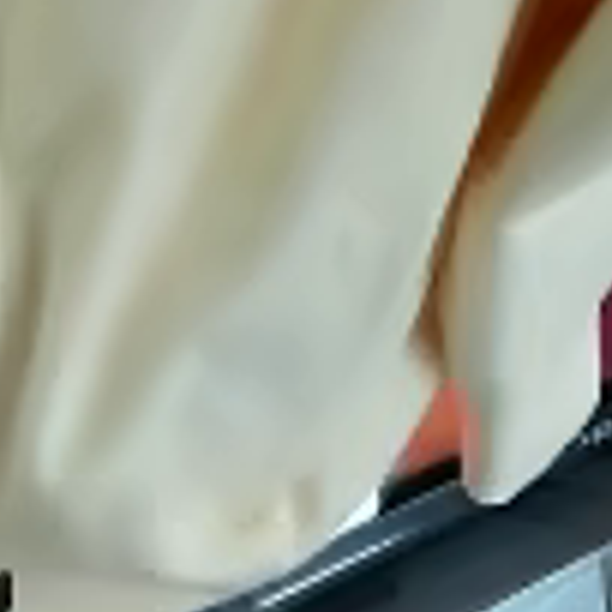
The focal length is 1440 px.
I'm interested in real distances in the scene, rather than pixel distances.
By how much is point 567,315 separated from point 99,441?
101 millimetres

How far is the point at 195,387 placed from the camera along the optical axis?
0.890 ft

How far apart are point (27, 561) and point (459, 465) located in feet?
0.426

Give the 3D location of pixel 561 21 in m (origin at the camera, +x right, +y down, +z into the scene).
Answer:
(0.047, -0.053, 0.271)

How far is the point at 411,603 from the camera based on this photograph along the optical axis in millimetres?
349

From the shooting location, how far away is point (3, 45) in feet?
0.828

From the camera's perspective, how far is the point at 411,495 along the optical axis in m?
0.364

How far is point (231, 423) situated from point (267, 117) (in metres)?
0.061

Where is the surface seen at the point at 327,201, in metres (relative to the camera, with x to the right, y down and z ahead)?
(0.004, -0.019, 0.262)

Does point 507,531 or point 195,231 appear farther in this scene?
point 507,531

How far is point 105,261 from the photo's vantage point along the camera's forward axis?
0.259 meters

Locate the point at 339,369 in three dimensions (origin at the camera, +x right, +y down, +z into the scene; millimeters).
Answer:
(7, 12, 284)

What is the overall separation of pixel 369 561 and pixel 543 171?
0.401 ft

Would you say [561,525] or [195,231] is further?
[561,525]

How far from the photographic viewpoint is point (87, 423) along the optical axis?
269 millimetres

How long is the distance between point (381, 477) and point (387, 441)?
1.0 centimetres

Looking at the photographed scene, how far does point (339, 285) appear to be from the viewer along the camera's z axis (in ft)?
0.893

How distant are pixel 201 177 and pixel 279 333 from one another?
0.033m

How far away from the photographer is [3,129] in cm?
25.9

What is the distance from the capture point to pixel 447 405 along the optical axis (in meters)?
0.359
